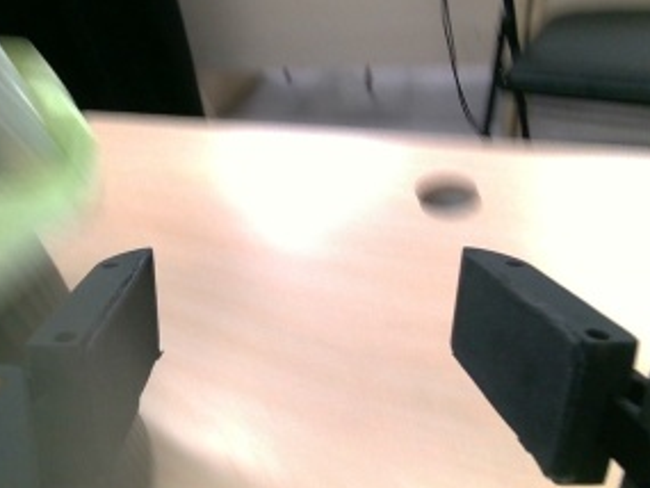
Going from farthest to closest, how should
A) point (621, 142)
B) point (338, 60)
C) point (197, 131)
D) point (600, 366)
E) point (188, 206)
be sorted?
point (338, 60), point (621, 142), point (197, 131), point (188, 206), point (600, 366)

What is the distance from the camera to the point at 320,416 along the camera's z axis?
0.954 feet

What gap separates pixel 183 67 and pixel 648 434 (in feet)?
5.328

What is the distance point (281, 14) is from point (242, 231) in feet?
4.667

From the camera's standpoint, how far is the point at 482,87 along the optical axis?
1.613m

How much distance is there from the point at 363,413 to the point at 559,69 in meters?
0.989

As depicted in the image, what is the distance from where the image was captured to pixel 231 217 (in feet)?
1.475

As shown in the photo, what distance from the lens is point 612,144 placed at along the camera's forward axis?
1.505 meters

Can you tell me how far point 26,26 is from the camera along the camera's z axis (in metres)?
1.451

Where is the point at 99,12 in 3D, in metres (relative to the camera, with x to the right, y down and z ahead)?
(-0.695, -0.715, 1.452)

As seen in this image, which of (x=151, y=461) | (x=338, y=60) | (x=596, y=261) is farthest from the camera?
(x=338, y=60)

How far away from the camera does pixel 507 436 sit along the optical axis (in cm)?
27.2

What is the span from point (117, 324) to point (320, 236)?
1.115 feet

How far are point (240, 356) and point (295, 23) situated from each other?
5.060 feet

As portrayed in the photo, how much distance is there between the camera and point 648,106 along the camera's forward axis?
99.6 centimetres

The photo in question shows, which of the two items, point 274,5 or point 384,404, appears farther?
point 274,5

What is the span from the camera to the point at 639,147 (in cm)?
147.5

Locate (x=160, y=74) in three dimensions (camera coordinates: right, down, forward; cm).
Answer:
(-53.1, -55.0, 155.0)

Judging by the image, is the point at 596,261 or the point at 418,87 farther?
the point at 418,87

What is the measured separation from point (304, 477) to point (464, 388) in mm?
104

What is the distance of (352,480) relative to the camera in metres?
0.261

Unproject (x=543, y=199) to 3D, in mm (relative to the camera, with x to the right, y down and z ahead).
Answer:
(170, -35, 413)

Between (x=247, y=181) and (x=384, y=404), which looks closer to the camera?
(x=384, y=404)
